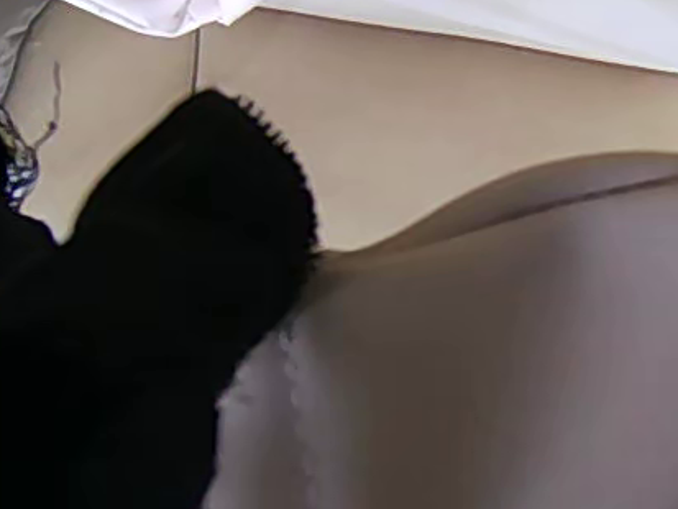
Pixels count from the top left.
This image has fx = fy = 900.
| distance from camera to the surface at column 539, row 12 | 51.6 centimetres |
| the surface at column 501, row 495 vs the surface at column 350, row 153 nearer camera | the surface at column 501, row 495 |
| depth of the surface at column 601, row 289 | 7.9 centimetres |
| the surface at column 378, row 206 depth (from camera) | 56.9 centimetres |
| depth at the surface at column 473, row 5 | 53.9 centimetres |
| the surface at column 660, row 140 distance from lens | 47.7 centimetres |
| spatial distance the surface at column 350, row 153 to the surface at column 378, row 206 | 4.0 centimetres |
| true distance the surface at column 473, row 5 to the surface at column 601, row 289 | 48.9 centimetres |
